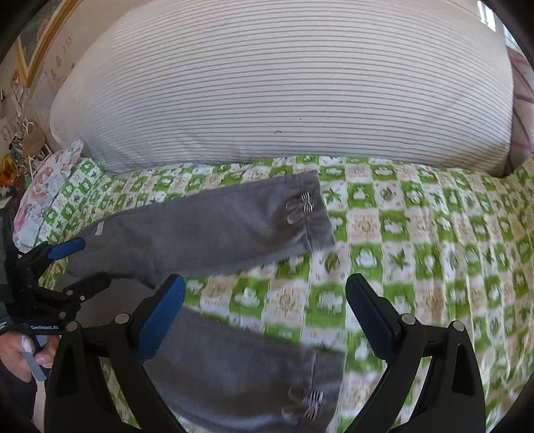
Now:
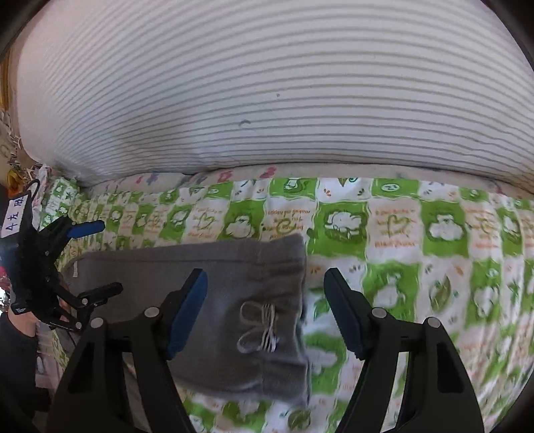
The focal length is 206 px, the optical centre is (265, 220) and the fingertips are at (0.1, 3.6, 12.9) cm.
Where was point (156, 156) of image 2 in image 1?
[200, 145]
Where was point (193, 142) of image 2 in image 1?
[234, 141]
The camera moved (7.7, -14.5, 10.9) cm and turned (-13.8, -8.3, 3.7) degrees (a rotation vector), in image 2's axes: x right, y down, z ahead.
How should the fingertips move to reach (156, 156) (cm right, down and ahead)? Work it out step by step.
In image 1: (200, 145)
Lens distortion: too large to triangulate
Estimated depth ≈ 27.1 cm
Right of the camera ≈ -16.6 cm
Down from the camera ≈ -9.7 cm
Offset = (right, down, depth) - fingertips = (-16.6, -9.7, 27.1) - (0.1, 3.6, 12.9) = (-16.7, -13.3, 14.2) cm
Is that point where the fingertips would close? no
